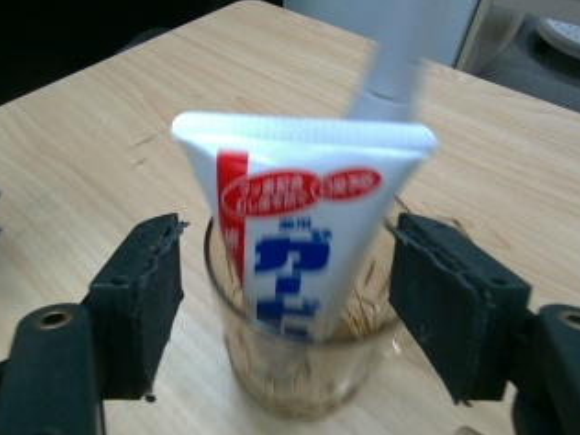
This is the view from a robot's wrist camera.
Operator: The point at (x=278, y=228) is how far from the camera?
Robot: 11.4 centimeters
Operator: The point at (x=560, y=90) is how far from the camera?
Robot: 150.2 centimeters
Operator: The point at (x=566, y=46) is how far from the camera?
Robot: 156.7 centimeters
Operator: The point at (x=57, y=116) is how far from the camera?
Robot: 34.0 centimeters
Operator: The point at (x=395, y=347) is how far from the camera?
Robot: 22.0 centimeters
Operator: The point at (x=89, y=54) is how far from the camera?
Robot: 124.2 centimeters
